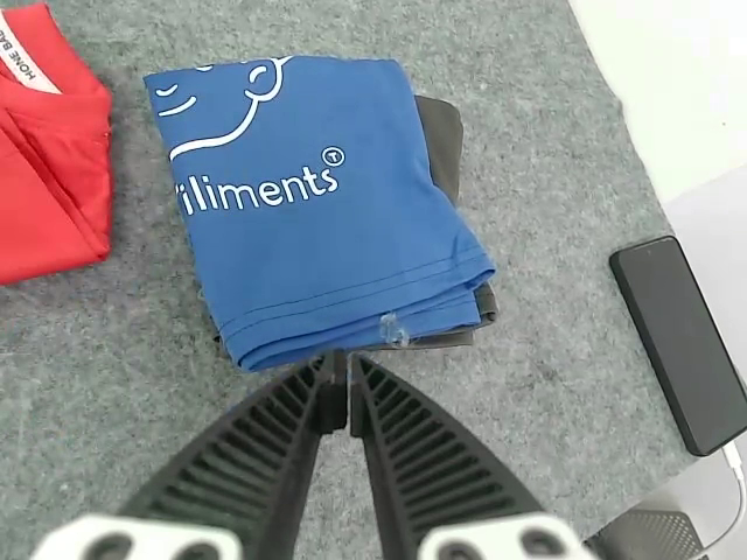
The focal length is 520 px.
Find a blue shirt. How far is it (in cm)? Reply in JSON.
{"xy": [314, 198], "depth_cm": 28.2}
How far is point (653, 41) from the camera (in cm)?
47.1
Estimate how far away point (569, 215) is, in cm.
41.5
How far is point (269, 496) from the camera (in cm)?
8.6
